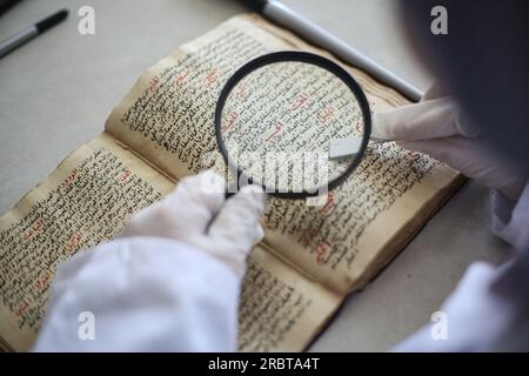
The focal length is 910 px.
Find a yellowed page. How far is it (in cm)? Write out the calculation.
Position in the image: (289, 223)
Edges: (148, 72), (409, 234)
Size in pixels = √((409 - 148)² + (234 - 72)²) = 307 px
Real size ≈ 21.4 cm
Distance = focal length · real size / size in pixels = 910 · 21.4 / 307 = 63.4 cm
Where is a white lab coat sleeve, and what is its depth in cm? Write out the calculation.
Position in the image: (141, 301)
Edges: (47, 306), (238, 296)
Size in pixels = √((238 - 47)² + (306 - 296)²) = 191 px
Real size ≈ 11.4 cm
Distance = focal length · real size / size in pixels = 910 · 11.4 / 191 = 54.3 cm
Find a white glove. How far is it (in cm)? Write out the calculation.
Position in the image: (206, 219)
Edges: (135, 214), (260, 225)
Size in pixels = √((260 - 135)² + (225 - 214)²) = 125 px
Real size ≈ 7.9 cm
Distance = focal length · real size / size in pixels = 910 · 7.9 / 125 = 57.5 cm
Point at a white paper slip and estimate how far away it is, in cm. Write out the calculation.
Position in the image: (343, 147)
Edges: (329, 150), (361, 142)
Size in pixels = √((361 - 329)² + (150 - 142)²) = 33 px
Real size ≈ 2.2 cm
Distance = focal length · real size / size in pixels = 910 · 2.2 / 33 = 60.7 cm
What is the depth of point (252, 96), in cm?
65.7
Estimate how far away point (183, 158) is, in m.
0.642
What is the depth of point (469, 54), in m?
0.521
